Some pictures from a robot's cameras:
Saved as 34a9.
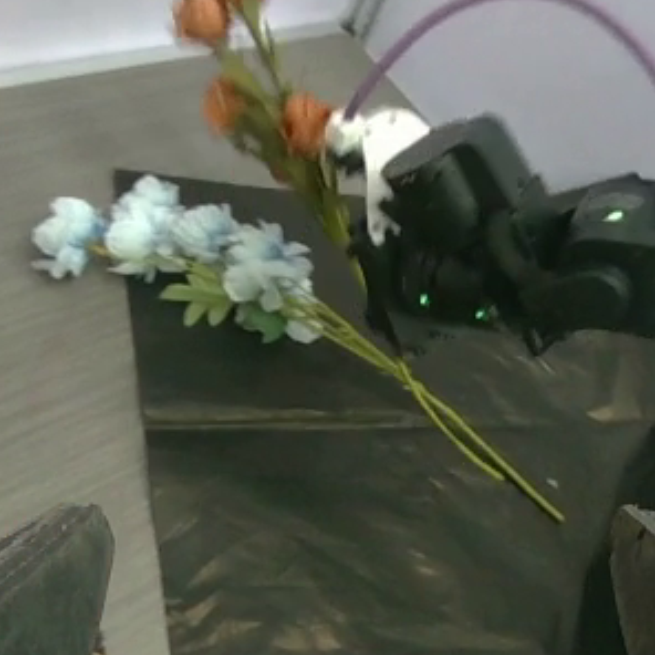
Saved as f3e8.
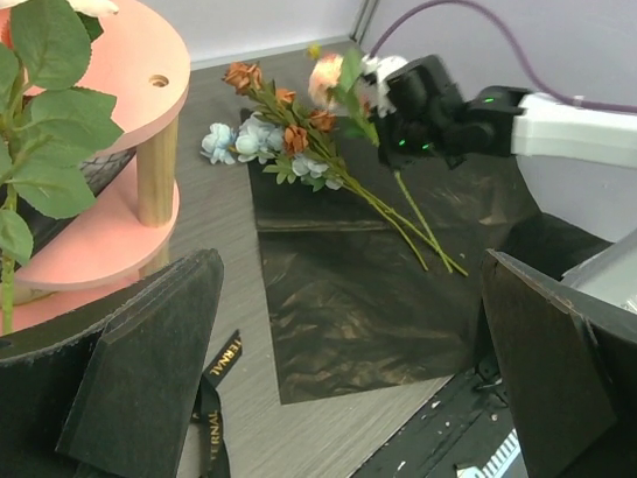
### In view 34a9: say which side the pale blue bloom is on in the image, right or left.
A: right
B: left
B

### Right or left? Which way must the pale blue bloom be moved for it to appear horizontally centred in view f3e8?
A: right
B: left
A

